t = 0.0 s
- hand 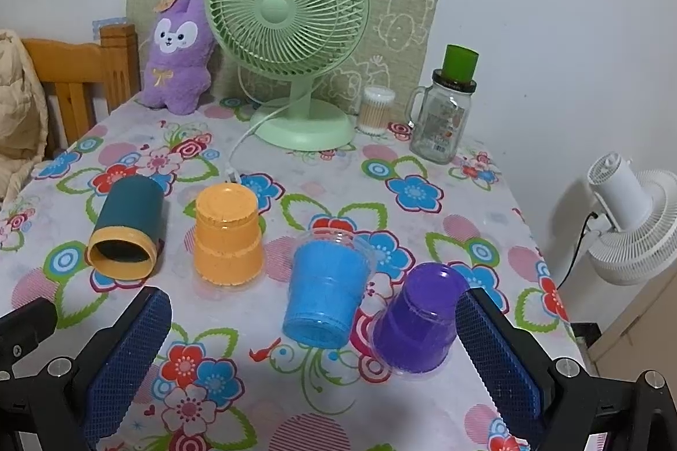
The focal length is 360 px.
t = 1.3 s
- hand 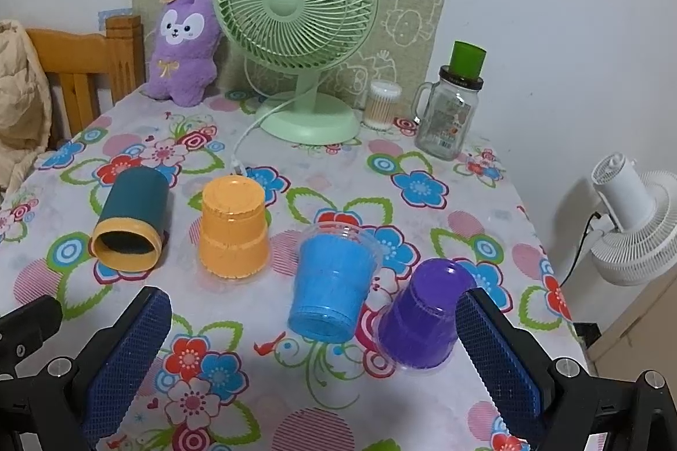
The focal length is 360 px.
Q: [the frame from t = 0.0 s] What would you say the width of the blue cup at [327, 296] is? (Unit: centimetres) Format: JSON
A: {"value_cm": 5.9}
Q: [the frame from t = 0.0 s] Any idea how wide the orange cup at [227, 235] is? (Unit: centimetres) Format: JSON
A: {"value_cm": 5.8}
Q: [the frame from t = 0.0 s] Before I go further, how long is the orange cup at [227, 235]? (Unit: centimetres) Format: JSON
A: {"value_cm": 9.3}
